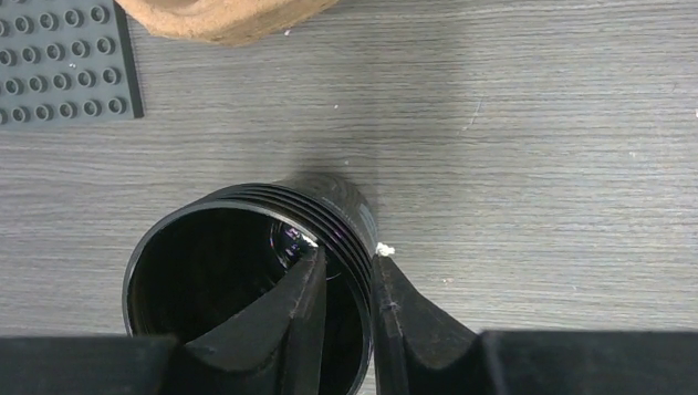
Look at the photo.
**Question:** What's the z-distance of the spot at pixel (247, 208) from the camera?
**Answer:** The photo places the spot at pixel (247, 208) at a depth of 15.2 cm.

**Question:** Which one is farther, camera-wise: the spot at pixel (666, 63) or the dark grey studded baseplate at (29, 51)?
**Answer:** Between the spot at pixel (666, 63) and the dark grey studded baseplate at (29, 51), the more distant from the lens is the dark grey studded baseplate at (29, 51).

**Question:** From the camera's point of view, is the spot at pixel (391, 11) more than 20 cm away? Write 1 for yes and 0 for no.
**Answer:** 1

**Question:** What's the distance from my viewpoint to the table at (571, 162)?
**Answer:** Looking through the camera, the table at (571, 162) is about 23.9 cm away.

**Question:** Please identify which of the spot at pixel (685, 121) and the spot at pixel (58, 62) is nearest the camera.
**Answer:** Measured from the camera, the closer of the spot at pixel (685, 121) and the spot at pixel (58, 62) is the spot at pixel (685, 121).

